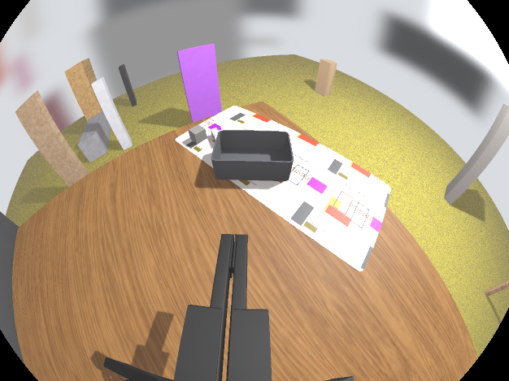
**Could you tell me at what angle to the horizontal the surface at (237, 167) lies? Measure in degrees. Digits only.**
90

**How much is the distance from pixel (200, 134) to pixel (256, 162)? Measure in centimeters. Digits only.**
18.9

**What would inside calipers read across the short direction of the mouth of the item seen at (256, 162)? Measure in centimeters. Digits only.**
9.0

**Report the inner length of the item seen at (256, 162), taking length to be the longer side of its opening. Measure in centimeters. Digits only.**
14.6

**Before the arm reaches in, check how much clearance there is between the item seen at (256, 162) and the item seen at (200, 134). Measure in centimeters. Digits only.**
6.5

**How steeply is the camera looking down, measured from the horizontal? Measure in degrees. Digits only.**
54

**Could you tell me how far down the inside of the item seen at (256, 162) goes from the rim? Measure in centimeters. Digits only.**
5.1

